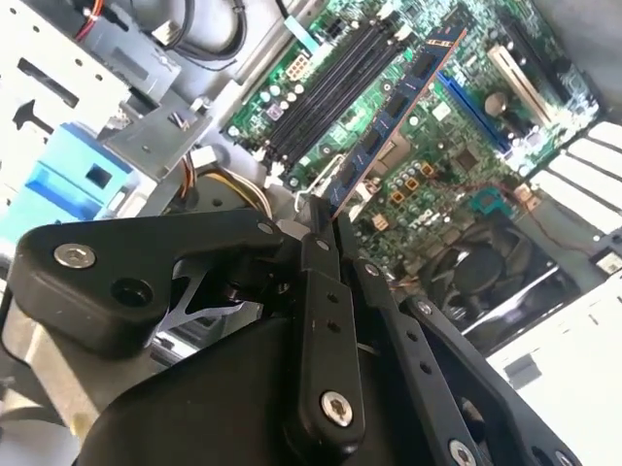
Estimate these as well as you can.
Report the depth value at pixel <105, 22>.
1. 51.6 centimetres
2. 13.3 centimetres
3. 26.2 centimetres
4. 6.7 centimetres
3

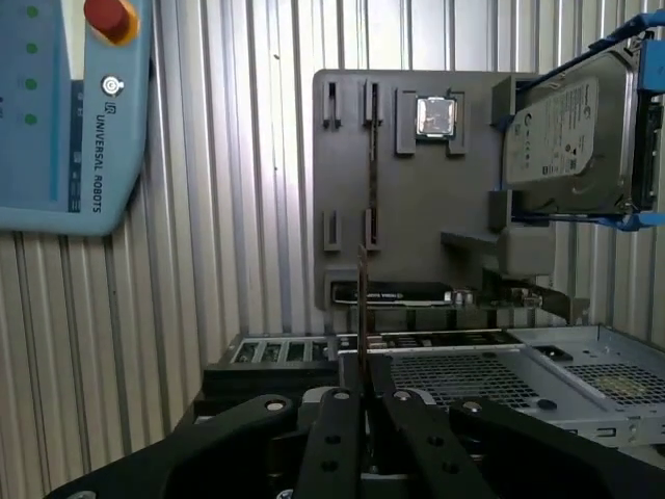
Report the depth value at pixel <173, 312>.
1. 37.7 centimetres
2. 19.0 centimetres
1

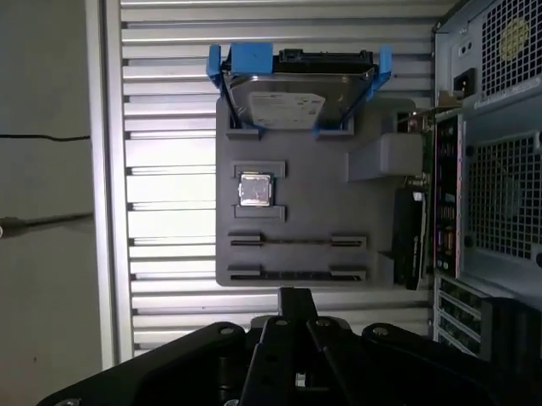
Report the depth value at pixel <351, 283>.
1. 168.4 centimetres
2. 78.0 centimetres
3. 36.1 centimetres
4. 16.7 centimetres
3

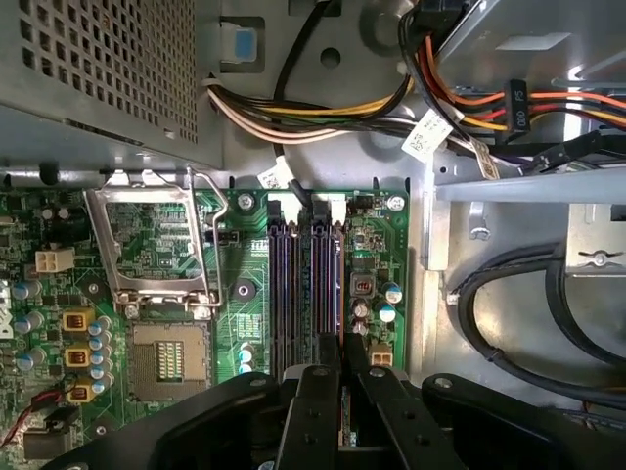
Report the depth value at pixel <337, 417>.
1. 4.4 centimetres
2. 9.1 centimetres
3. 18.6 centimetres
2

